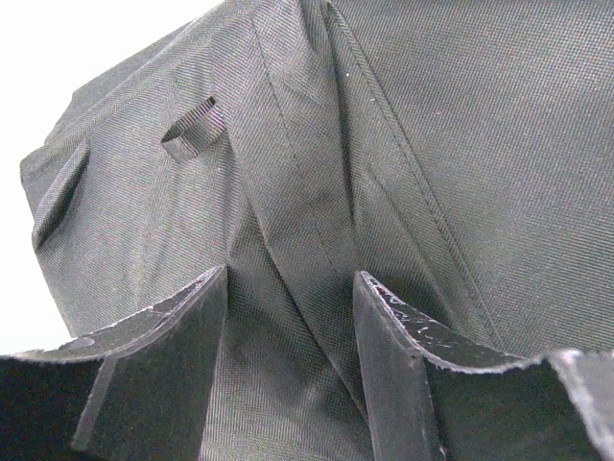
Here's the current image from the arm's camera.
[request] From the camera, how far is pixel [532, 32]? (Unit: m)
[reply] 0.132
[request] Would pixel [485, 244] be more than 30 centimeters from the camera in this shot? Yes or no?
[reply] No
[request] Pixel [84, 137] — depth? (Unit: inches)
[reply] 7.6
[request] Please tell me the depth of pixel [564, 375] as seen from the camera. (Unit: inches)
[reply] 1.3
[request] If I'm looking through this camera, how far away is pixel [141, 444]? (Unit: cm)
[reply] 7.5
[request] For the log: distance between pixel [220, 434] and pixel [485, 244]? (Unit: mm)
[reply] 136
